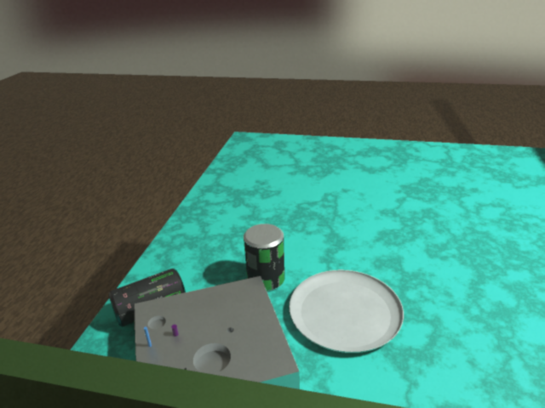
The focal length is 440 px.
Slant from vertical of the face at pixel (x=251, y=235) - 89 degrees
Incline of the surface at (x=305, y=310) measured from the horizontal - 1 degree
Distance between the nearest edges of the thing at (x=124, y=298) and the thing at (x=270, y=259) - 120 mm
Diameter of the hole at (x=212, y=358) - 54 mm
